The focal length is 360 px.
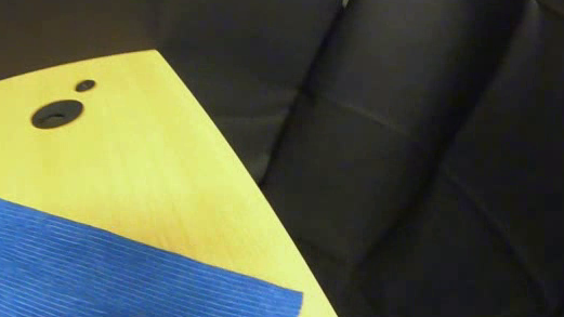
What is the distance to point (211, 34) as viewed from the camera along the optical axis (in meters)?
0.447

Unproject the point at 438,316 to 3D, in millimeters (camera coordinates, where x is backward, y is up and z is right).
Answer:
(-497, -276, 288)

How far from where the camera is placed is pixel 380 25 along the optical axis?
46.4 centimetres

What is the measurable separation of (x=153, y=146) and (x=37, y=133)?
0.366ft

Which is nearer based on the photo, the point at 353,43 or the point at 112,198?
the point at 112,198

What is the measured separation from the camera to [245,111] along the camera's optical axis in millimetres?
587

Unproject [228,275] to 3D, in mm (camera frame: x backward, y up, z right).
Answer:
(-183, -74, -29)

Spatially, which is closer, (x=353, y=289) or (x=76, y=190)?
(x=76, y=190)

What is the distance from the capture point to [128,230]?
0.636ft

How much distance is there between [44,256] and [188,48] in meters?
0.376

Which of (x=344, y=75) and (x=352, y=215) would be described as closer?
(x=344, y=75)

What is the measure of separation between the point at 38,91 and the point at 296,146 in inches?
17.15

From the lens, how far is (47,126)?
0.263 m

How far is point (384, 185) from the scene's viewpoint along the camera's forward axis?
575 mm

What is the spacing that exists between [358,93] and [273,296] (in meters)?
0.428

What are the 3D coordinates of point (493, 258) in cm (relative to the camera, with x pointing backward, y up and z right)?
(-42.3, -13.2, 32.0)

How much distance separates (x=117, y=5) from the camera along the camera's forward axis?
348 mm

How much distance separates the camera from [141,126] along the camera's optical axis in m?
0.285

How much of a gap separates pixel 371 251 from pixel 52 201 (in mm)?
573

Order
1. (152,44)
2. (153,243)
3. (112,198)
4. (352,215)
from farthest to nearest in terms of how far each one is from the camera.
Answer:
(352,215)
(152,44)
(112,198)
(153,243)

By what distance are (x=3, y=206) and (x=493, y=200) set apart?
55.2 cm

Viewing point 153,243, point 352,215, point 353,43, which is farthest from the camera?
point 352,215

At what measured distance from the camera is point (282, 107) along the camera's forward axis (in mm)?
616
